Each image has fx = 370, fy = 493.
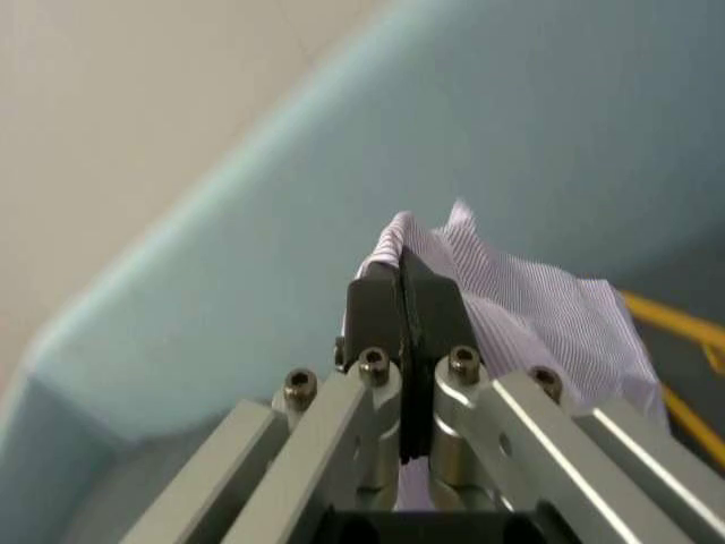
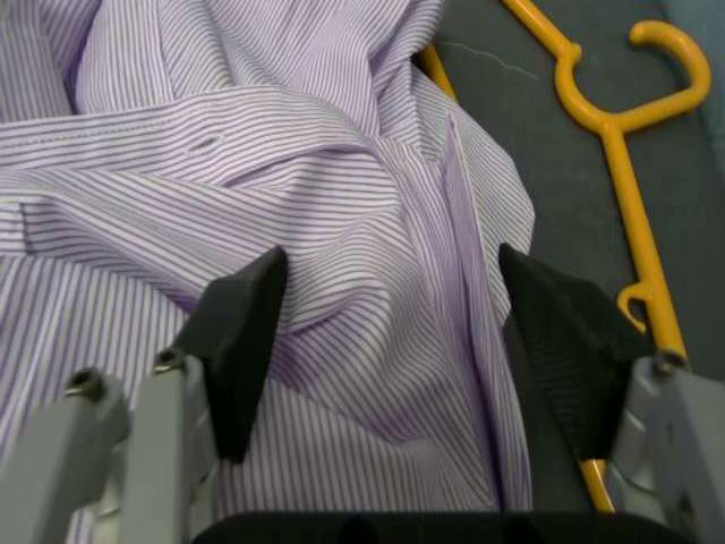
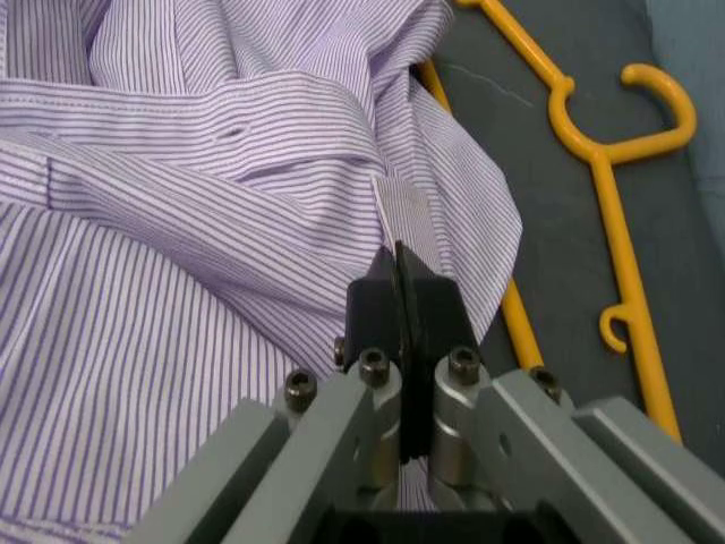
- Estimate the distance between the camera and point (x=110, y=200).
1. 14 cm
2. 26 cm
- 1
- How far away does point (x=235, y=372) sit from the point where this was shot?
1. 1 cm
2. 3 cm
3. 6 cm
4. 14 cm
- 4
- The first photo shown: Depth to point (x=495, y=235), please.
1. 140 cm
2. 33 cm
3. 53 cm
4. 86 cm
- 3
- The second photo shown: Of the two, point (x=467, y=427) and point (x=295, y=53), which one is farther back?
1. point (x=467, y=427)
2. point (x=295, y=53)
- 2
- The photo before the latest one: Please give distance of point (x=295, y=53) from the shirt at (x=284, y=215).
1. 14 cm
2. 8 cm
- 2
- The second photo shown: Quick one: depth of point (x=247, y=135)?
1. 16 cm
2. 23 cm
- 1
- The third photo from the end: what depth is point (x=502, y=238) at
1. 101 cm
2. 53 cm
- 2
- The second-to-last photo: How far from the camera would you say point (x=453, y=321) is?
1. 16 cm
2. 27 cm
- 1
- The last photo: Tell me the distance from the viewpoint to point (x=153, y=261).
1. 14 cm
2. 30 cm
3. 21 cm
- 1
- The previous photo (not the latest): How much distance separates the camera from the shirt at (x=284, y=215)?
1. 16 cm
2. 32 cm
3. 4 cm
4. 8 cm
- 1
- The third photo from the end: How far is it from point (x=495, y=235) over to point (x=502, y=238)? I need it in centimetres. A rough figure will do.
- 1 cm
